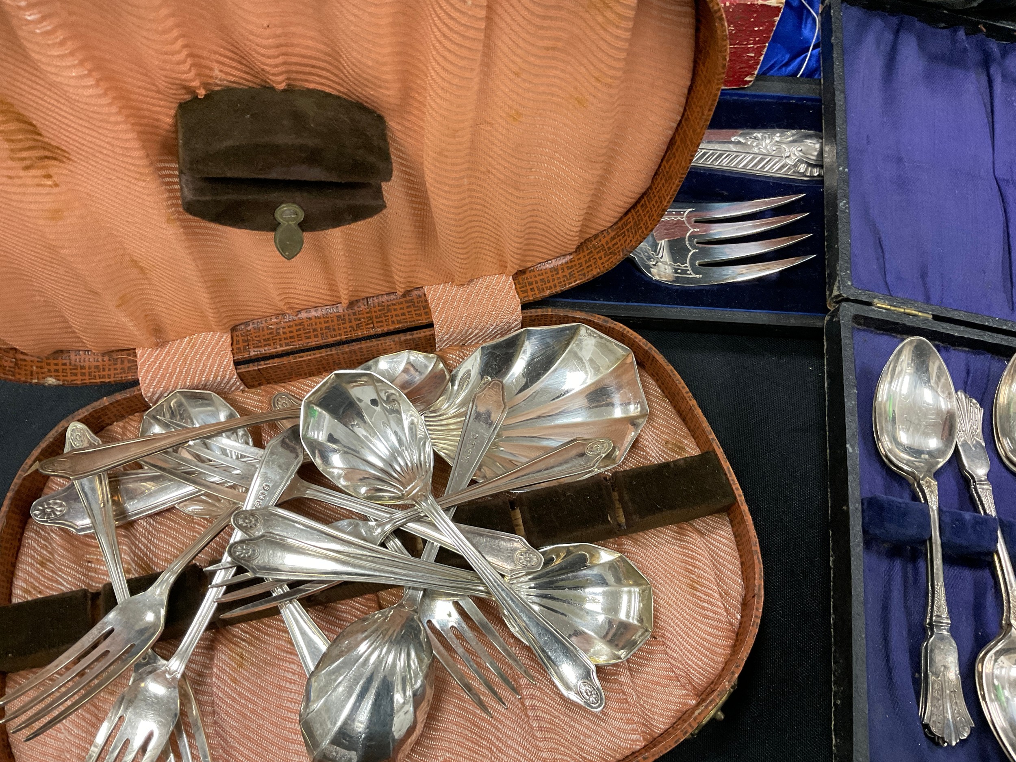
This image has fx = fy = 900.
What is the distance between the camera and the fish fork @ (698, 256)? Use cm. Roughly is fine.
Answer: 35
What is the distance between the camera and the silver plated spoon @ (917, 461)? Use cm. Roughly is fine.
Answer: 31
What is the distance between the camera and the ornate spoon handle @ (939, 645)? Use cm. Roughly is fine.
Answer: 29
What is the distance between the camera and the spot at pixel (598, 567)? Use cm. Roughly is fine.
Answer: 28
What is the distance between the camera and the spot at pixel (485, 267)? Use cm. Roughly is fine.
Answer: 31
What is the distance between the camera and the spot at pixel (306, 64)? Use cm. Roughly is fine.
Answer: 24
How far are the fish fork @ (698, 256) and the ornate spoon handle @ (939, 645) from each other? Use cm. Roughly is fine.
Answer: 16
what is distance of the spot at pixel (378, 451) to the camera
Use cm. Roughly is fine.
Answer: 28
